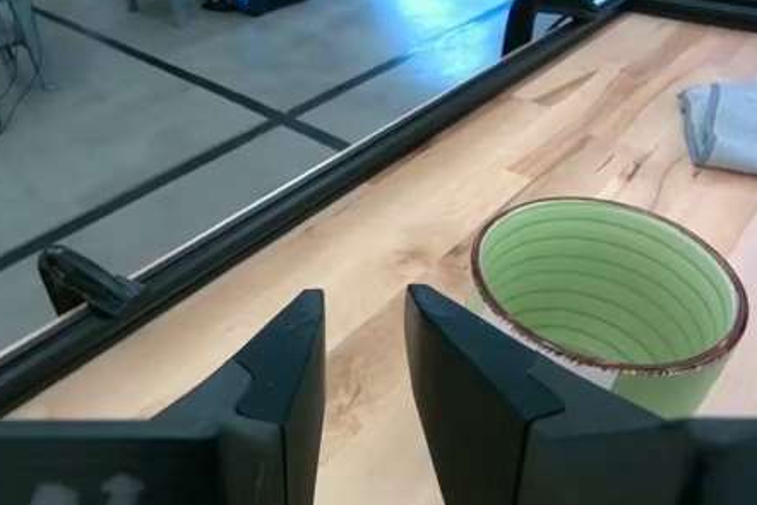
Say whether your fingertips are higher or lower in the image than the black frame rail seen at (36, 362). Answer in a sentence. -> The fingertips are higher in the image.
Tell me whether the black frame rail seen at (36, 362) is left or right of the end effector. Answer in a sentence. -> For alignment with the black frame rail seen at (36, 362), the direction of travel is left.
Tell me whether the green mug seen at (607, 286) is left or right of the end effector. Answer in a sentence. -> For alignment with the green mug seen at (607, 286), the direction of travel is right.
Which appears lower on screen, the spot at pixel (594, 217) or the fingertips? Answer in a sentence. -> In the 2D image, the fingertips appear lower than the spot at pixel (594, 217).
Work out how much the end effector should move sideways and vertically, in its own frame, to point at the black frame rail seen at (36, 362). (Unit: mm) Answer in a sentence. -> In the gripper's own frame, pointing the fingers straight at the black frame rail seen at (36, 362) calls for a shift of 156 millimetres to the left and 119 millimetres down.
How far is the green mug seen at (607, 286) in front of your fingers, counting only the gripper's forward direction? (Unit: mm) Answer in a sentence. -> The green mug seen at (607, 286) lies ahead of the gripper tips, along the gripper axis, by 111 millimetres.
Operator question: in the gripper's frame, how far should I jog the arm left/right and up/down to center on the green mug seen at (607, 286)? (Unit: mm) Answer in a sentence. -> To center the green mug seen at (607, 286) on the tool axis, the gripper moves 114 millimetres to the right and 52 millimetres down.
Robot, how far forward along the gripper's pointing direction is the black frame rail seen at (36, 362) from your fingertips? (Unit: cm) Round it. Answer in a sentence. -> The approach depth from the fingertips to the black frame rail seen at (36, 362) is about 15 centimetres.
